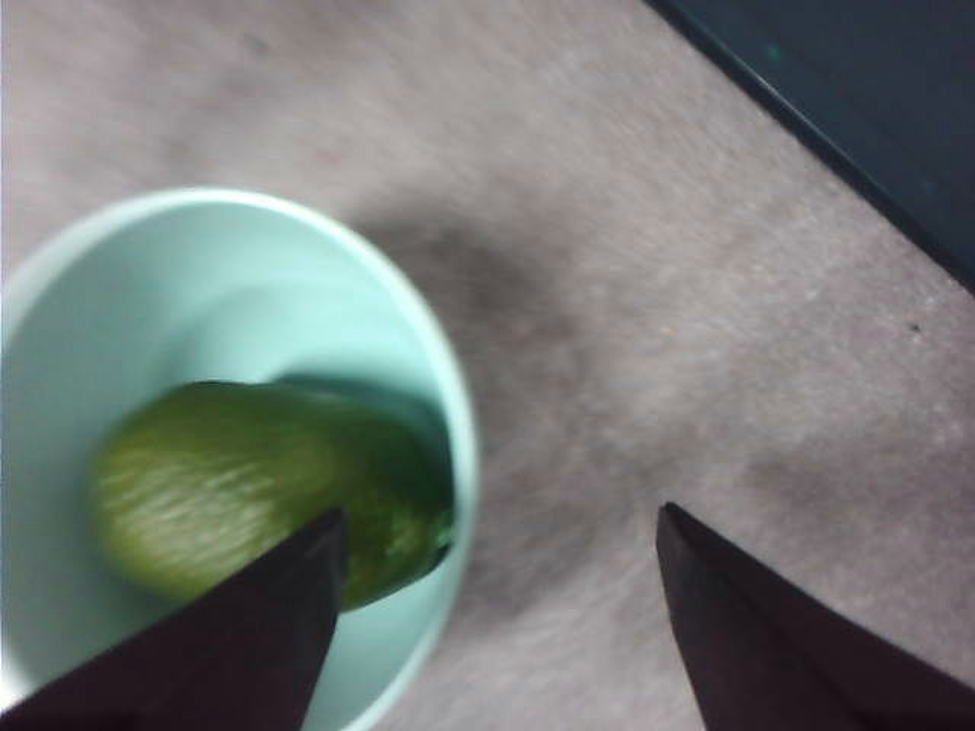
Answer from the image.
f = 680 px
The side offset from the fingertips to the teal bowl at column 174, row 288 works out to 8 cm to the left.
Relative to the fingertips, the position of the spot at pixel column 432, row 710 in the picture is lower.
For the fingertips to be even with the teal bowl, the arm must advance 6 cm.
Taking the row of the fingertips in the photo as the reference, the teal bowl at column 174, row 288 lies above it.
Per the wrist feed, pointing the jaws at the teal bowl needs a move up.
